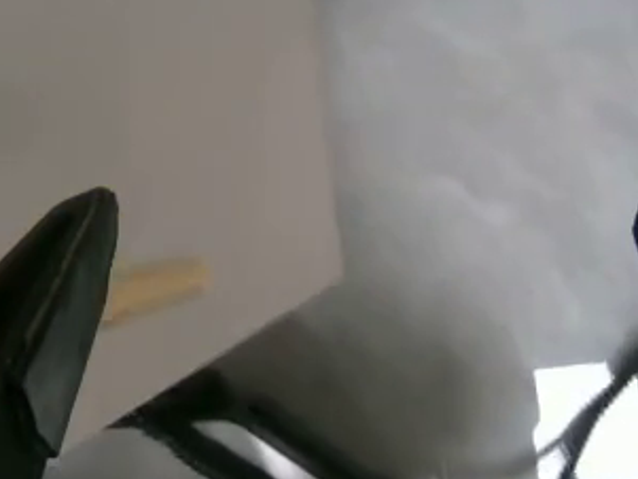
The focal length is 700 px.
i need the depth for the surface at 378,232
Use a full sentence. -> The depth at the surface at 378,232 is 749 mm.
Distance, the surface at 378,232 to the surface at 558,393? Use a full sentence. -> In the real scene, the surface at 378,232 and the surface at 558,393 are separated by 259 mm, point to point.
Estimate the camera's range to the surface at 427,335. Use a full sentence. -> The picture puts the surface at 427,335 at a depth of 754 mm.
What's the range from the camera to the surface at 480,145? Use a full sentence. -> Seen from the camera, the surface at 480,145 lies at a depth of 722 mm.
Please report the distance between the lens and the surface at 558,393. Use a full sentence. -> The camera sees the surface at 558,393 at a depth of 740 mm.
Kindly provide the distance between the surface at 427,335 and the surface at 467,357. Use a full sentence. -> Going straight from the surface at 427,335 to the surface at 467,357 covers 49 mm.
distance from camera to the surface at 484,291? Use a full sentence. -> From the look of it, the surface at 484,291 is 734 mm from the camera.
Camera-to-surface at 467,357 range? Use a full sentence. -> The surface at 467,357 sits 750 mm from the camera.
